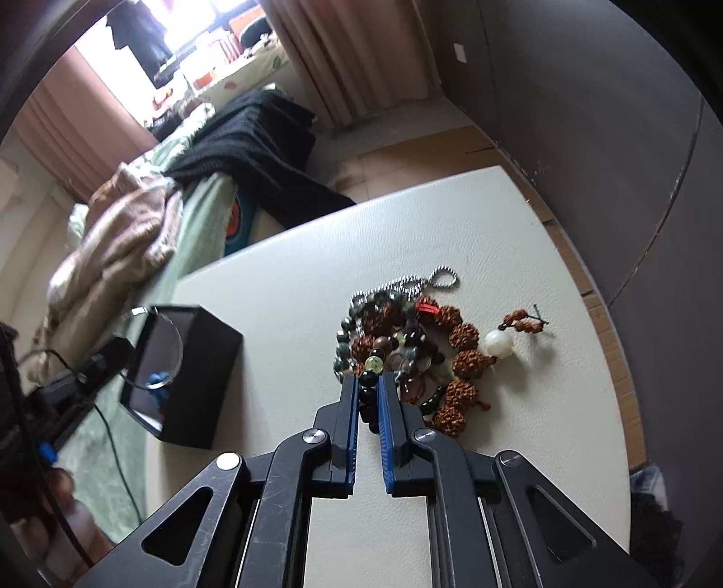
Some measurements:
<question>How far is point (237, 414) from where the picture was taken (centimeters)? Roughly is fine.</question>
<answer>21 centimeters</answer>
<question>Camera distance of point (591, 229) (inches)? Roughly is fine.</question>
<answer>19 inches</answer>
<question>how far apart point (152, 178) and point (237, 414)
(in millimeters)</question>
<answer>655 millimeters</answer>
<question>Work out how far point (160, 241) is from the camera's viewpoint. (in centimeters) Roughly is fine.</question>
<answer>40 centimeters</answer>
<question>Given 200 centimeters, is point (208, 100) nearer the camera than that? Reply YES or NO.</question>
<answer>YES</answer>
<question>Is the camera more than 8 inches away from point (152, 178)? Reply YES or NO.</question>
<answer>YES</answer>
